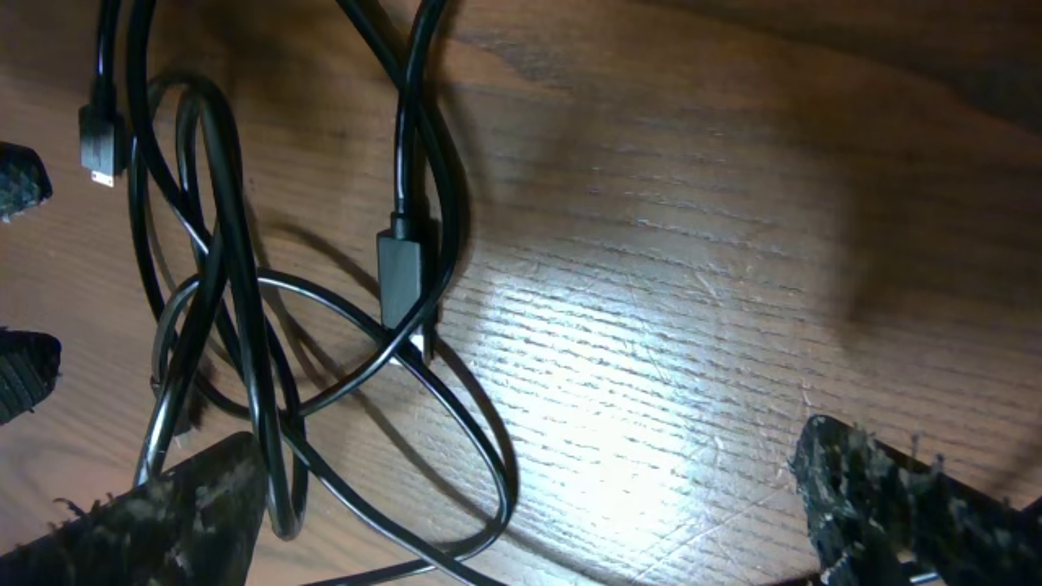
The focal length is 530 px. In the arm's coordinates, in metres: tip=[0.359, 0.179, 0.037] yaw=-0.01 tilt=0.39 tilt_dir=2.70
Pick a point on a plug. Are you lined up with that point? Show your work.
Plug: at (402, 274)
Spot straight below the gripper: (578, 382)
Error right in the image ≈ -0.045 m
Error up in the image ≈ 0.027 m
Image right, in the arm's axes = (cos(yaw), sin(yaw)) = (cos(-0.01), sin(-0.01)) = (1.000, -0.010)
Image up, in the arm's axes = (-sin(yaw), cos(yaw)) = (0.010, 1.000)
Move = error right × image right + error up × image up = -0.045 × (1.000, -0.010) + 0.027 × (0.010, 1.000) = (-0.045, 0.027) m
Target = tip + move = (0.359, 0.179) + (-0.045, 0.027) = (0.314, 0.206) m
Distance to move = √((-0.045)² + 0.027²) = 0.052 m
Lined up (within 0.02 m)? 0.052 ≥ 0.02, so no
